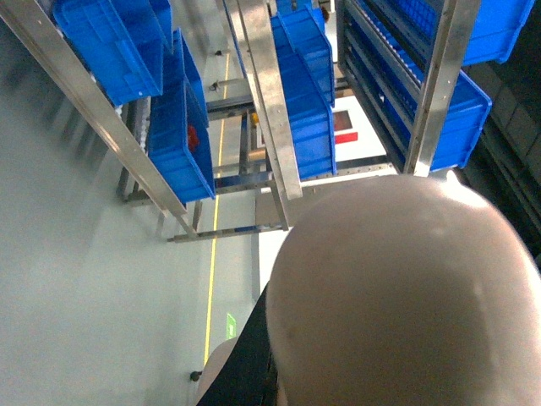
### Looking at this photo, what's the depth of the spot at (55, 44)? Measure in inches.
Close to 34.7 inches.

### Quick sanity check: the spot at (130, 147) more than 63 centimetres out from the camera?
Yes

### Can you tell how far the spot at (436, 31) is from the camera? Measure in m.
Its depth is about 0.937 metres.

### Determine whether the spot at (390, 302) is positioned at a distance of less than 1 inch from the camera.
No

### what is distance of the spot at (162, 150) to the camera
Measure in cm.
Depth: 129.8 centimetres.

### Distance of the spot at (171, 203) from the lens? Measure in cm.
152.1 centimetres from the camera.

